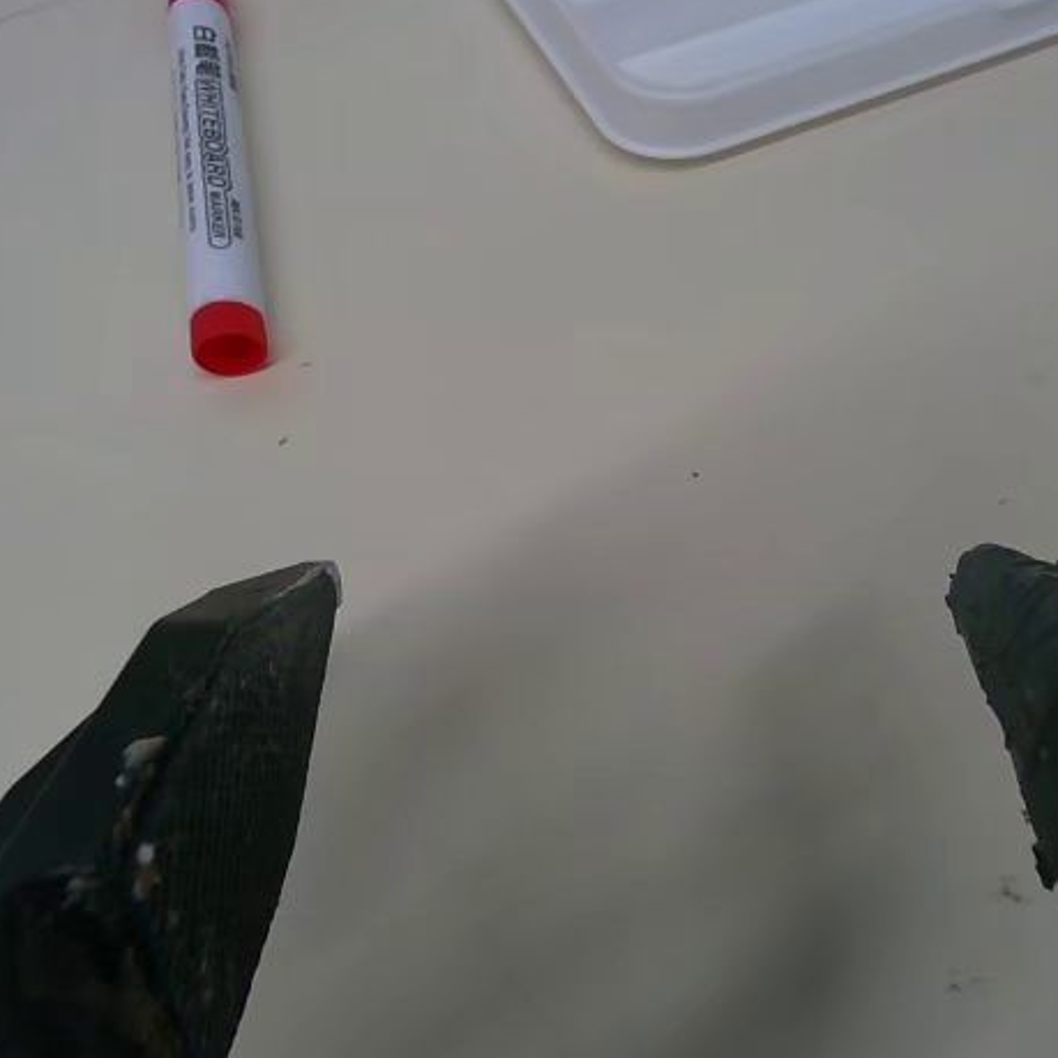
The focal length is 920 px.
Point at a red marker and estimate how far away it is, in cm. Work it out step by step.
Location: (217, 215)
Edge pixels: (180, 166), (244, 160)
Size in pixels = sqrt((244 - 180)**2 + (166 - 160)**2) = 64 px
Real size ~ 1.3 cm
Distance = focal length * real size / size in pixels = 920 * 1.3 / 64 = 18.7 cm
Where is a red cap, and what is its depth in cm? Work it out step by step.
Location: (229, 330)
Edge pixels: (192, 338), (266, 338)
Size in pixels = 266 - 192 = 74 px
Real size ~ 1.3 cm
Distance = focal length * real size / size in pixels = 920 * 1.3 / 74 = 16.2 cm
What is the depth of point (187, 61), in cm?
20.1
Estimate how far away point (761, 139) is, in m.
0.204
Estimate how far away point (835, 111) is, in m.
0.206
